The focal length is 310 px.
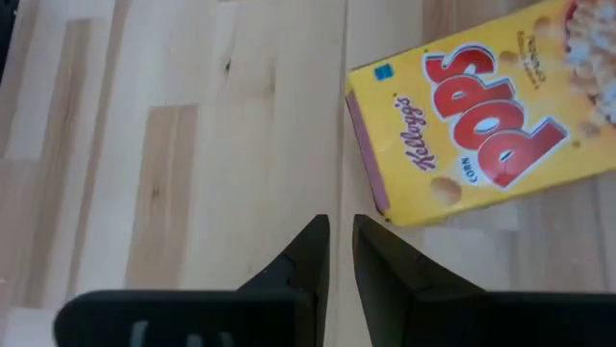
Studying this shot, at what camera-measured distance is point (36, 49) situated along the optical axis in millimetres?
241

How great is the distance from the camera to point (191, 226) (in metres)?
0.185

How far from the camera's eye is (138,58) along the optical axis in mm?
217

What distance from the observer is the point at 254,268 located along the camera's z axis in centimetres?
17.2

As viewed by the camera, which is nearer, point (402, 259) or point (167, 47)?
point (402, 259)

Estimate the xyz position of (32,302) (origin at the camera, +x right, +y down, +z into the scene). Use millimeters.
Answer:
(-180, 82, 201)

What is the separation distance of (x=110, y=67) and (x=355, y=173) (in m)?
0.190

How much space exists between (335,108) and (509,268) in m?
0.118

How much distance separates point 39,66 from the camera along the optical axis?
237mm

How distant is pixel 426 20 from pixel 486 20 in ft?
0.101

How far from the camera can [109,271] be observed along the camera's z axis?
0.192 meters

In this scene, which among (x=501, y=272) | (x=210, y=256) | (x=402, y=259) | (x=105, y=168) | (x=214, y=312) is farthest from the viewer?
(x=105, y=168)

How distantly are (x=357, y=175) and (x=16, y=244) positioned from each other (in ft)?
0.768

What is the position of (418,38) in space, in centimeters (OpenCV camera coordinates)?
(6.1, -7.7, 17.5)

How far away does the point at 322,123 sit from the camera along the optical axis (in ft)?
0.585

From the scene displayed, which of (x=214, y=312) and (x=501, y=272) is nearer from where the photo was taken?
(x=214, y=312)

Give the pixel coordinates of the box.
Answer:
[491,125]

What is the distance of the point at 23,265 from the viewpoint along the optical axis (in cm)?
20.7
